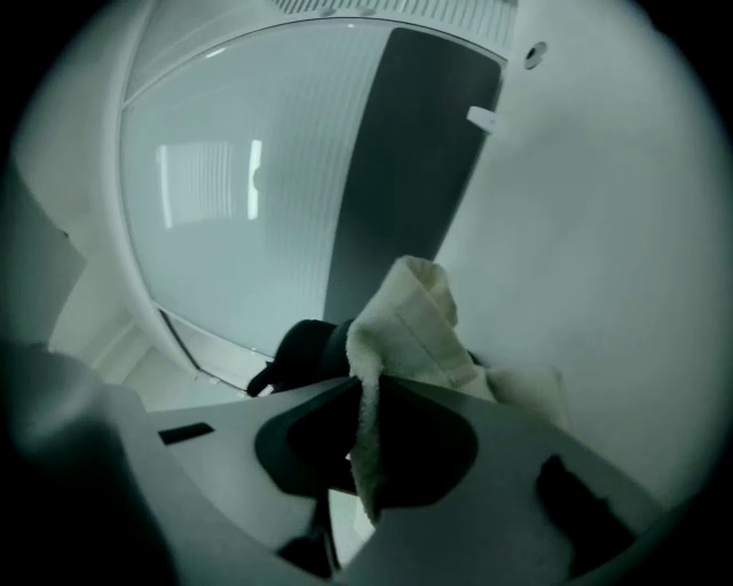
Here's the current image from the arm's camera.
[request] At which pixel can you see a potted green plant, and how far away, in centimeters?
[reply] I can't find the potted green plant in this picture.
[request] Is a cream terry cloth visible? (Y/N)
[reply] Y.
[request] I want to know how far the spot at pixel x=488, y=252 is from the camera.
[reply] About 21.2 centimetres from the camera.
